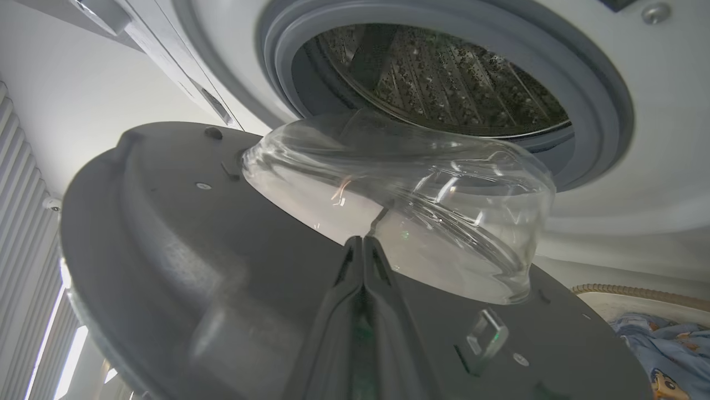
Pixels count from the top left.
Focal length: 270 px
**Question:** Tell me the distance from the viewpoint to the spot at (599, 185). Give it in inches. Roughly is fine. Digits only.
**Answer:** 8

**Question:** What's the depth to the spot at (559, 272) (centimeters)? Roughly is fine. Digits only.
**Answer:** 54

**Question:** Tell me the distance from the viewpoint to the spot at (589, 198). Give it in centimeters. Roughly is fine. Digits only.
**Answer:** 24

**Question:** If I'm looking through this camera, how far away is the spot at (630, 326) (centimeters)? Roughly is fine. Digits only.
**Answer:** 36

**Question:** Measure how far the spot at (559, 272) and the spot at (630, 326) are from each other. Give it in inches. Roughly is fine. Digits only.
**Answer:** 7

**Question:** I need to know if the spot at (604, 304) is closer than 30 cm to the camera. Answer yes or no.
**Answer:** no

